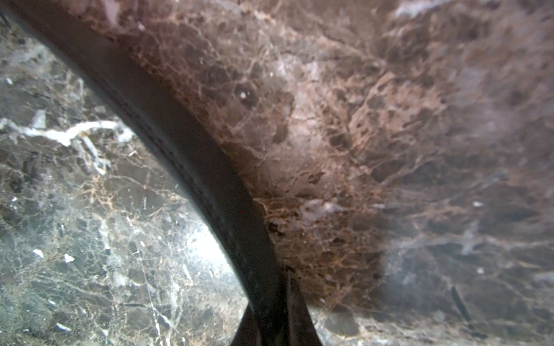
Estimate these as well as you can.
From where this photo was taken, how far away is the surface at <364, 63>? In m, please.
Roughly 0.069 metres from the viewpoint.
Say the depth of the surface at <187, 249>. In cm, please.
The depth is 10.6 centimetres.
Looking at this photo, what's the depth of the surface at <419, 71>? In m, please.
Roughly 0.066 metres.
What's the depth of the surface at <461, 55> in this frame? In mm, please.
Depth: 63 millimetres.
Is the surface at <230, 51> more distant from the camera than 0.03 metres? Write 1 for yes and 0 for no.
1
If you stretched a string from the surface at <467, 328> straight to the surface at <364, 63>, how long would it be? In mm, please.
approx 109 millimetres
